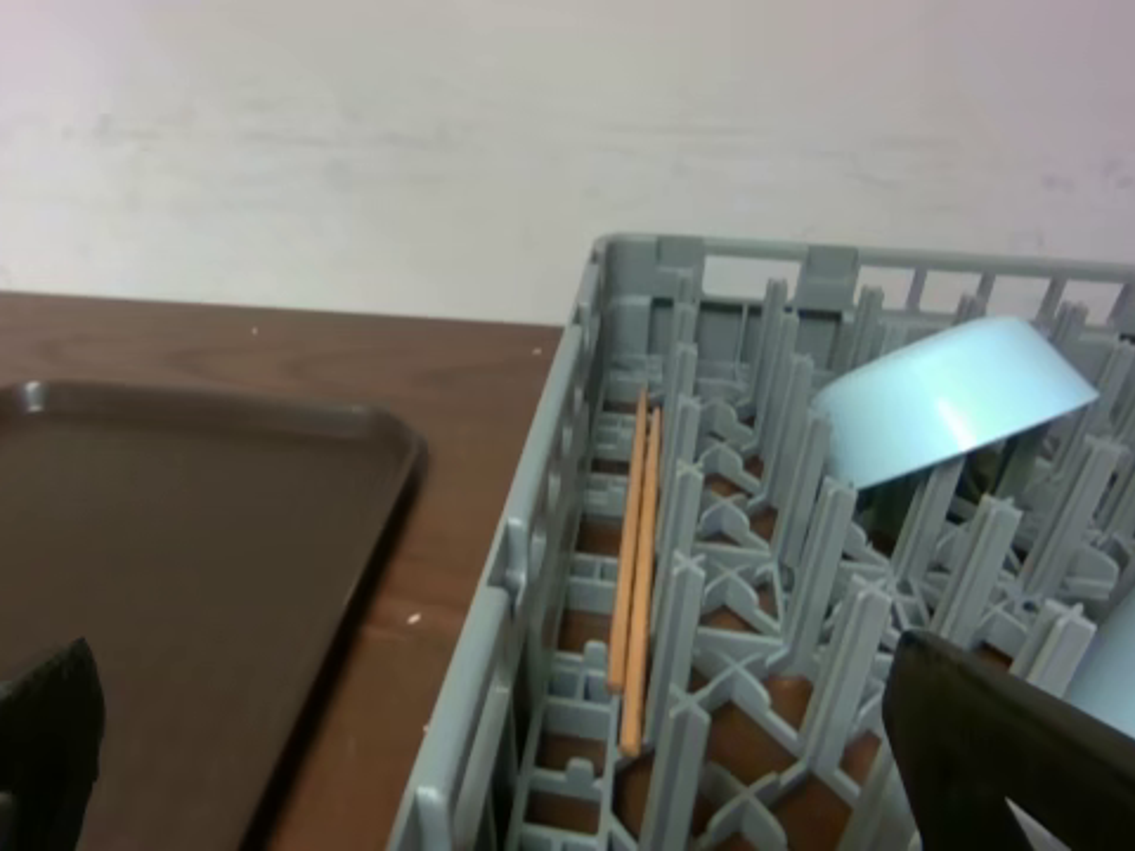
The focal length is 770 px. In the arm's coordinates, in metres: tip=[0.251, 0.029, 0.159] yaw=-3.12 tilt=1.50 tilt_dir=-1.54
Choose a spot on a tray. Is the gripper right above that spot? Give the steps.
Tray: pixel (57, 568)
Where the gripper would land: below the image
Gap right in the image ≈ -0.215 m
Gap up in the image ≈ 0.218 m
Image right, in the arm's axes = (cos(yaw), sin(yaw)) = (cos(-3.12), sin(-3.12)) = (-1.000, -0.022)
Image up, in the arm's axes = (-sin(yaw), cos(yaw)) = (0.022, -1.000)
Move = gap right × image right + gap up × image up = -0.215 × (-1.000, -0.022) + 0.218 × (0.022, -1.000) = (0.220, -0.213) m
Goal = tip + move = (0.251, 0.029) + (0.220, -0.213) = (0.471, -0.184) m
Distance to move = √(0.220² + (-0.213)²) = 0.306 m
Lined up (within 0.02 m)? 0.306 ≥ 0.02, so no
